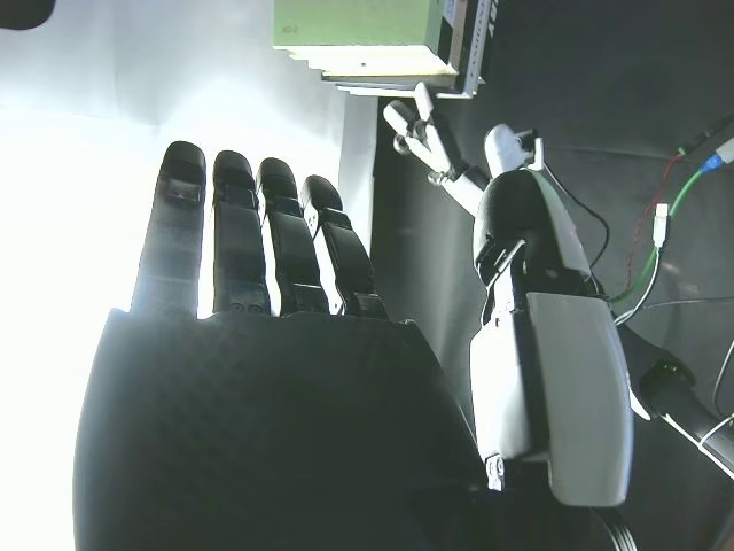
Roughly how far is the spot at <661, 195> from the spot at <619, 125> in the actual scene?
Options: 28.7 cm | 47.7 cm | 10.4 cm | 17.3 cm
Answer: 17.3 cm
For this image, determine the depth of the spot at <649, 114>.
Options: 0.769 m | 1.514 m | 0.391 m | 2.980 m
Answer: 0.769 m
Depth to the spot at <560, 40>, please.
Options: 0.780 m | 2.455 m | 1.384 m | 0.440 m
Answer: 0.780 m
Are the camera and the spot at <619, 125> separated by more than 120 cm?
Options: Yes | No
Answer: No
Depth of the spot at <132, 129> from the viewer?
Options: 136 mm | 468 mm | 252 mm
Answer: 468 mm
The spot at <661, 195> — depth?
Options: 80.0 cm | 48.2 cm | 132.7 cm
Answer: 80.0 cm
